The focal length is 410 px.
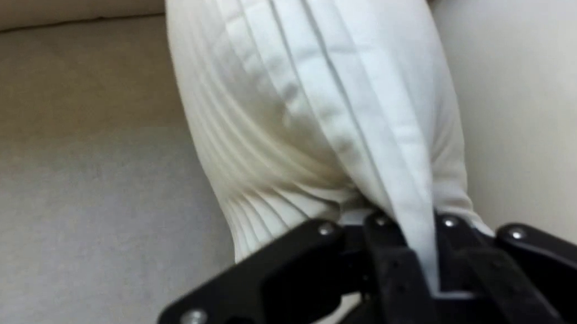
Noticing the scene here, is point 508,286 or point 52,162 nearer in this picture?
point 508,286

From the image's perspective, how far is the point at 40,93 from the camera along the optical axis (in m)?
0.441

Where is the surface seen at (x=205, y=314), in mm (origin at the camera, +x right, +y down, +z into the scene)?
(-18, 33, 87)

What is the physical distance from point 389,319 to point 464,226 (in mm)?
60

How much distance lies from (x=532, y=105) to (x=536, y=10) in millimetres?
75

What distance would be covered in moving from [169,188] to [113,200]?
5.6 cm

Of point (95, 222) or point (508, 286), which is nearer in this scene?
point (508, 286)

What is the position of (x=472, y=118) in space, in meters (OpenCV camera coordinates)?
(0.164, -0.039, 0.355)

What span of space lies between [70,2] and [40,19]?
4.2 cm

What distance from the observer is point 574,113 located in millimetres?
300

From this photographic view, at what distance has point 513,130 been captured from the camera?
0.331 metres

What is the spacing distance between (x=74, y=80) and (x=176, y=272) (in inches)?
9.10

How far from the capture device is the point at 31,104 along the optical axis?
17.25 inches

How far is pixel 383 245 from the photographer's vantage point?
109mm

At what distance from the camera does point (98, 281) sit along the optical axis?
0.409 m

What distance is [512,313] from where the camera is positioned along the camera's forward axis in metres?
0.077

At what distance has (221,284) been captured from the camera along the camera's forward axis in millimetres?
97

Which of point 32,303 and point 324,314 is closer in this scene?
point 324,314

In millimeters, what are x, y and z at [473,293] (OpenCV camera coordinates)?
(43, 31, 92)

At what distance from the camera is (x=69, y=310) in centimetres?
40.2

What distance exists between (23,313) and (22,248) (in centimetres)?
6.1

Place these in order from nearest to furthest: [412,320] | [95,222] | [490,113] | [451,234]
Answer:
[412,320], [451,234], [490,113], [95,222]

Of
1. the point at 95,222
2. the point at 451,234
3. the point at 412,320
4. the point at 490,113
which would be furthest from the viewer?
the point at 95,222
